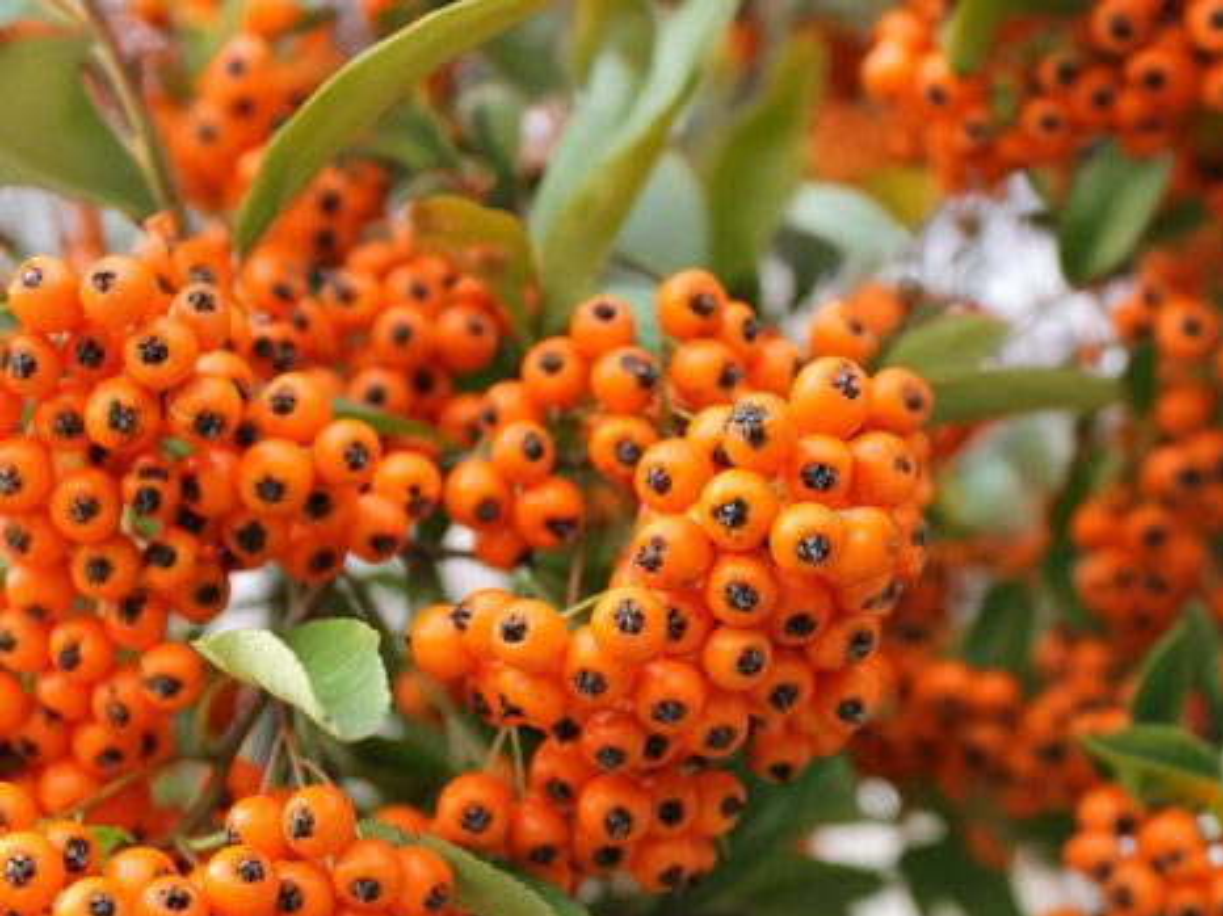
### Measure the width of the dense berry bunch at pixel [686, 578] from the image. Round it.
4 centimetres

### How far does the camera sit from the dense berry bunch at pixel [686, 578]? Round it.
21 centimetres

